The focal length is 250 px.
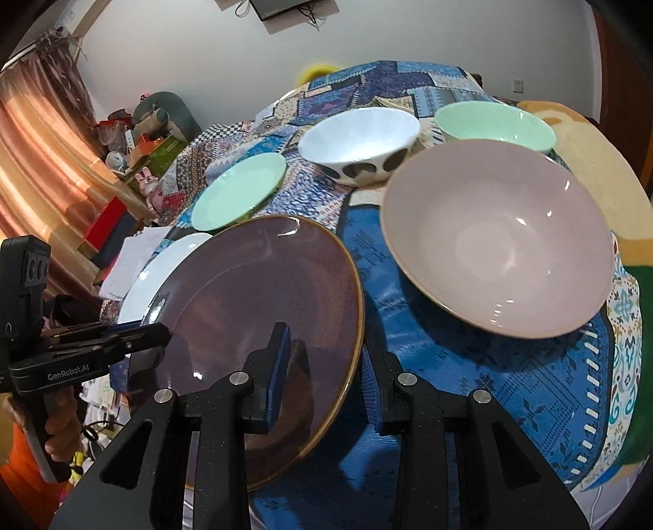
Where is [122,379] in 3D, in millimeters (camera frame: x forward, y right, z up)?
(230, -256, -141)

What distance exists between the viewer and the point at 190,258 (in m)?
0.200

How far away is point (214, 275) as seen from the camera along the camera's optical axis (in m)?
0.191

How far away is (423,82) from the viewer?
1.367 ft

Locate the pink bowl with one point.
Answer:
(498, 241)

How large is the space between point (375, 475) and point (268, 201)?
0.318m

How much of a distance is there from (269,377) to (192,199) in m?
0.930

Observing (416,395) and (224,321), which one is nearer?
(416,395)

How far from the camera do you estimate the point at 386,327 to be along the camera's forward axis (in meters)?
0.151

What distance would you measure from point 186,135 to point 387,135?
5.207 ft

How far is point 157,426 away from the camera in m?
0.050

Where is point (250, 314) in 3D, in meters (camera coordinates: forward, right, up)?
(0.163, -0.046, -0.029)

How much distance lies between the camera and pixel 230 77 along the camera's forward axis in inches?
44.99

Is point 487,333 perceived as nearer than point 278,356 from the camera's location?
No

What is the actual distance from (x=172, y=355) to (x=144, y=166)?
5.149ft

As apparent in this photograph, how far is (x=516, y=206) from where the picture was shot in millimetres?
143

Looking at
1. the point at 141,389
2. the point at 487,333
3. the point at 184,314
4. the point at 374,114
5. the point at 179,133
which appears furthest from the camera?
the point at 179,133

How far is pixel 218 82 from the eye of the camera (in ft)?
3.817
